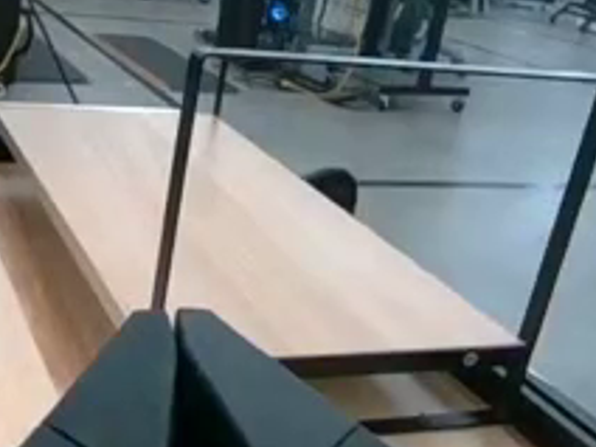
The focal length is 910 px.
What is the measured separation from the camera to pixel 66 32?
4313 millimetres

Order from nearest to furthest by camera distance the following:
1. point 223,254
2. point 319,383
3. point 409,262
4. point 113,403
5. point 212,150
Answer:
point 113,403 → point 319,383 → point 223,254 → point 409,262 → point 212,150

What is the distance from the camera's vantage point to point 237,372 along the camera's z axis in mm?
88

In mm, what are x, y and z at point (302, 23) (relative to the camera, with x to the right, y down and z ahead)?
(1, -1007, 4715)

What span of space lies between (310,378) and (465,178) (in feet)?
11.475

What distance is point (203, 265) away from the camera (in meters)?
0.510

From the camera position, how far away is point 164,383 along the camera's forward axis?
0.083 meters

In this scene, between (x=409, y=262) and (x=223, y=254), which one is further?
(x=409, y=262)

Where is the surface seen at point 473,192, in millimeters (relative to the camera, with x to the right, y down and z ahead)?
(656, -124, 3838)

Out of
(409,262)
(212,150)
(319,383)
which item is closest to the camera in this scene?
(319,383)

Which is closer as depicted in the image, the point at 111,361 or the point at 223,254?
the point at 111,361

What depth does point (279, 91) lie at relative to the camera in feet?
15.488

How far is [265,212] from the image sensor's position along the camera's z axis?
0.608 meters

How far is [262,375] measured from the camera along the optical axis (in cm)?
8.7

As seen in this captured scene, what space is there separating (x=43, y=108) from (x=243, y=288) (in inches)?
12.91

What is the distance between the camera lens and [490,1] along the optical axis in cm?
538.1

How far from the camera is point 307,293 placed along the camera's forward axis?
503mm

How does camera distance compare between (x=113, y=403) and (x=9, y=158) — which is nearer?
(x=113, y=403)

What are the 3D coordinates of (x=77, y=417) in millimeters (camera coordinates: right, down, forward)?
(-18, 16, 74)

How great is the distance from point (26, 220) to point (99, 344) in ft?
0.563

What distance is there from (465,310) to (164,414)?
457 mm

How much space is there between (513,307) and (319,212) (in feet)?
7.525

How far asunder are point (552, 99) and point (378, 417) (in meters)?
5.267
